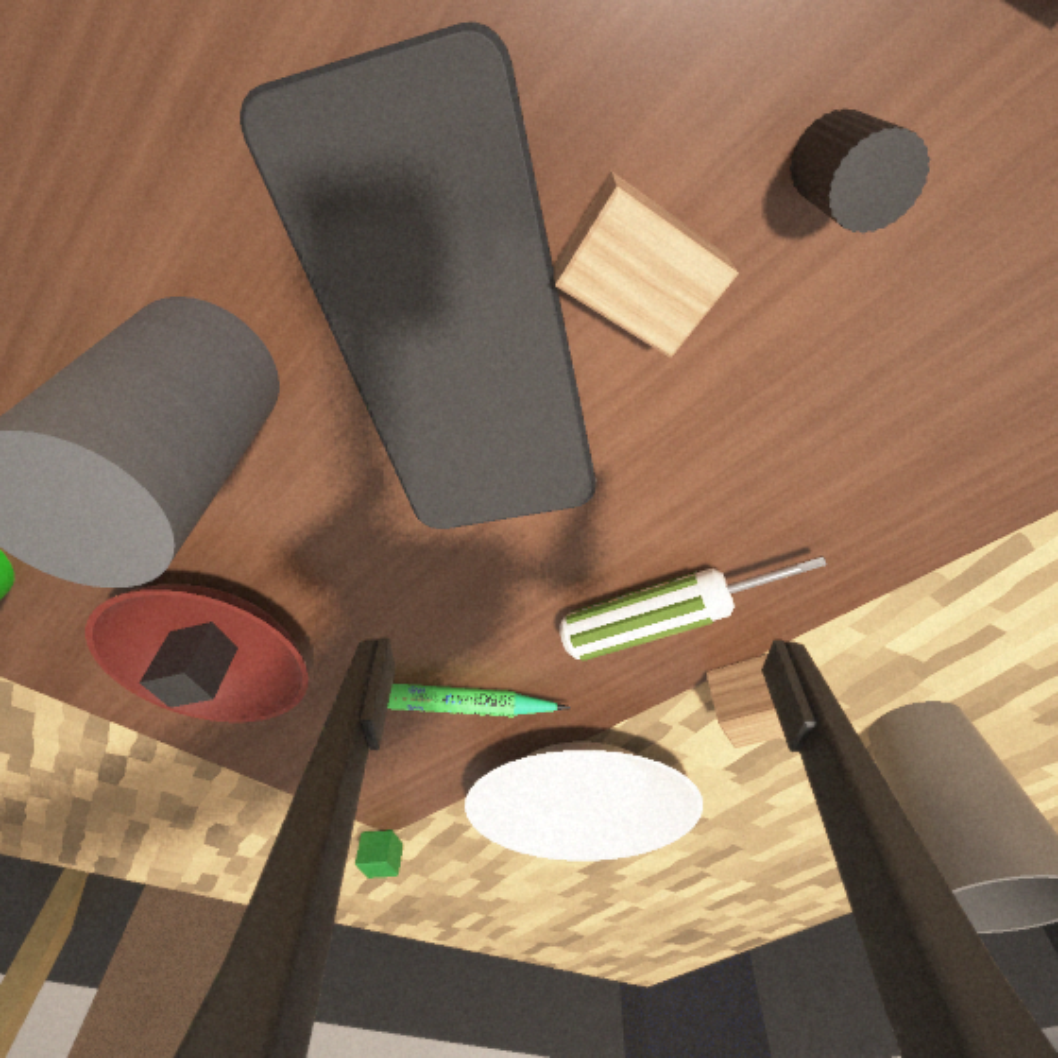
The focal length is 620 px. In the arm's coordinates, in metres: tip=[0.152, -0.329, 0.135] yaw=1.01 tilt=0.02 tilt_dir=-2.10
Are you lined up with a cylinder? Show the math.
Cylinder: at (133, 443)
Going straight down, the gripper lands at: (566, 373)
Offset right in the image: about -0.105 m
Offset up in the image: about 0.012 m (measured parallel to the ground, though from here the point appears below the landing spot)
Image right, in the arm's axes = (cos(yaw), sin(yaw)) = (cos(1.01), sin(1.01)) = (0.532, 0.847)
Image up, in the arm's axes = (-sin(yaw), cos(yaw)) = (-0.847, 0.532)
Move = offset right * image right + offset up * image up = -0.105 * (0.532, 0.847) + 0.012 * (-0.847, 0.532) = (-0.066, -0.083) m
New position = tip + move = (0.152, -0.329) + (-0.066, -0.083) = (0.086, -0.412) m
Distance to move = sqrt((-0.066)^2 + (-0.083)^2) = 0.106 m
Lined up (within 0.02 m)? 0.106 >= 0.02, so no
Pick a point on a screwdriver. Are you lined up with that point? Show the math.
Screwdriver: at (660, 611)
Going straight down, the gripper lands at: (566, 373)
Offset right in the image: about 0.043 m
Offset up in the image: about -0.100 m
Image right, in the arm's axes = (cos(yaw), sin(yaw)) = (cos(1.01), sin(1.01)) = (0.532, 0.847)
Image up, in the arm's axes = (-sin(yaw), cos(yaw)) = (-0.847, 0.532)
Move = offset right * image right + offset up * image up = 0.043 * (0.532, 0.847) + (-0.100) * (-0.847, 0.532) = (0.108, -0.017) m
New position = tip + move = (0.152, -0.329) + (0.108, -0.017) = (0.260, -0.346) m
Distance to move = sqrt(0.108^2 + (-0.017)^2) = 0.109 m
Lined up (within 0.02 m)? 0.109 >= 0.02, so no
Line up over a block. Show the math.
Block: at (643, 267)
Going straight down, the gripper lands at: (566, 373)
Offset right in the image: about 0.019 m
Offset up in the image: about 0.038 m
Image right, in the arm's axes = (cos(yaw), sin(yaw)) = (cos(1.01), sin(1.01)) = (0.532, 0.847)
Image up, in the arm's axes = (-sin(yaw), cos(yaw)) = (-0.847, 0.532)
Move = offset right * image right + offset up * image up = 0.019 * (0.532, 0.847) + 0.038 * (-0.847, 0.532) = (-0.022, 0.036) m
New position = tip + move = (0.152, -0.329) + (-0.022, 0.036) = (0.130, -0.293) m
Distance to move = sqrt((-0.022)^2 + 0.036^2) = 0.042 m
Lined up before the move (within 0.02 m)? 0.042 >= 0.02, so no
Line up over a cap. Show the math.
Cap: at (860, 169)
Going straight down, the gripper lands at: (566, 373)
Offset right in the image: about 0.064 m
Offset up in the image: about 0.064 m
Image right, in the arm's axes = (cos(yaw), sin(yaw)) = (cos(1.01), sin(1.01)) = (0.532, 0.847)
Image up, in the arm's axes = (-sin(yaw), cos(yaw)) = (-0.847, 0.532)
Move = offset right * image right + offset up * image up = 0.064 * (0.532, 0.847) + 0.064 * (-0.847, 0.532) = (-0.020, 0.088) m
New position = tip + move = (0.152, -0.329) + (-0.020, 0.088) = (0.132, -0.241) m
Distance to move = sqrt((-0.020)^2 + 0.088^2) = 0.090 m
Lined up before the move (within 0.02 m)? 0.090 >= 0.02, so no
